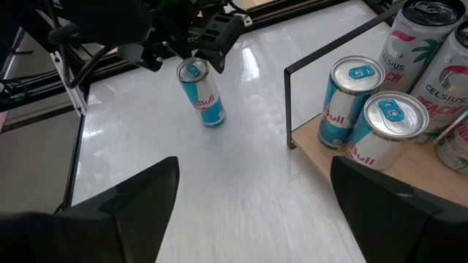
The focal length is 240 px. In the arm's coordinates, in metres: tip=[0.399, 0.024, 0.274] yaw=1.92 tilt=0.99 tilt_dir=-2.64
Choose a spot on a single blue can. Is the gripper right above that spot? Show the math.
Single blue can: pixel (202, 92)
Where the gripper would land: (285, 255)
Error right in the picture ≈ -0.095 m
Error up in the picture ≈ 0.220 m
Picture right, in the arm's axes = (cos(yaw), sin(yaw)) = (cos(1.92), sin(1.92)) = (-0.342, 0.940)
Picture up, in the arm's axes = (-sin(yaw), cos(yaw)) = (-0.940, -0.342)
Move = error right * picture right + error up * picture up = -0.095 * (-0.342, 0.940) + 0.220 * (-0.940, -0.342) = (-0.174, -0.165) m
Target = tip + move = (0.399, 0.024) + (-0.174, -0.165) = (0.225, -0.141) m
Length of the move = sqrt((-0.174)^2 + (-0.165)^2) = 0.240 m
Lined up (within 0.02 m)? 0.240 >= 0.02, so no
